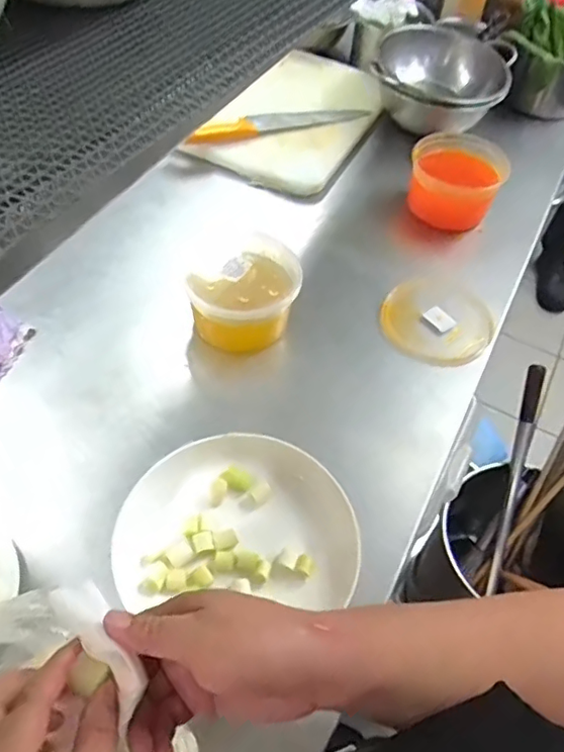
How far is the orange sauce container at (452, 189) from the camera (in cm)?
93.6
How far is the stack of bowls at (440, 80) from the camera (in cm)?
115.8
